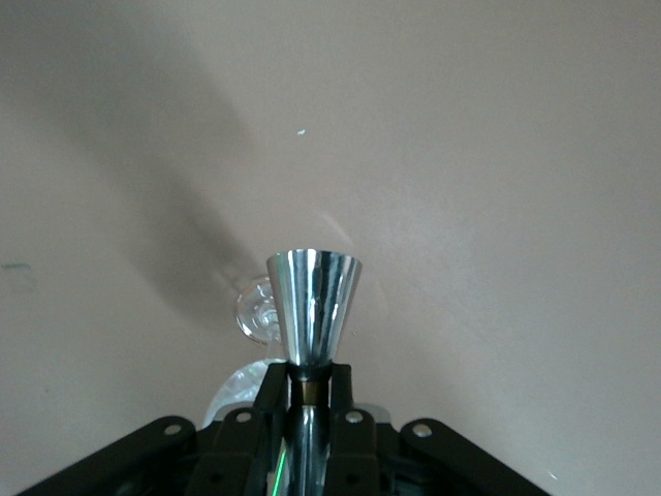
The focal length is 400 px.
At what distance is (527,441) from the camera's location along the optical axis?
0.455 metres

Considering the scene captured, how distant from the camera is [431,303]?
14.59 inches

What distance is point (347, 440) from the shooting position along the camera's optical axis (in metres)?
0.104

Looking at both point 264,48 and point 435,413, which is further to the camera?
point 435,413

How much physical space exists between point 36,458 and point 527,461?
52.0 centimetres

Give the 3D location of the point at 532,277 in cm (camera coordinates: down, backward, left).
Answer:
(2.3, -37.4, -18.6)

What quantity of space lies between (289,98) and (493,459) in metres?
0.263

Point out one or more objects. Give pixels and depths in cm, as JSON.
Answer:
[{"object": "chrome cone", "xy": [312, 304], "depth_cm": 15.1}]

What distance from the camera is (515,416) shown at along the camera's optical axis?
0.438 m

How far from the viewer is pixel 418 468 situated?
10.5 cm

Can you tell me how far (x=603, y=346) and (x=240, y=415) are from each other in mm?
434

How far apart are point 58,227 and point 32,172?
4.3 centimetres

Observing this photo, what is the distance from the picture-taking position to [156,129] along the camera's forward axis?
28.8 cm

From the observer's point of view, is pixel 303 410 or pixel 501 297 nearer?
pixel 303 410

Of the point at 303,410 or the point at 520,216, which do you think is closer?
the point at 303,410

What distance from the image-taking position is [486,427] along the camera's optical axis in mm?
438

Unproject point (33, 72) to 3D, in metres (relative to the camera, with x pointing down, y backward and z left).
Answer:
(-0.120, -0.266, 0.201)

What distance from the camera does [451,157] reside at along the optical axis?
323mm
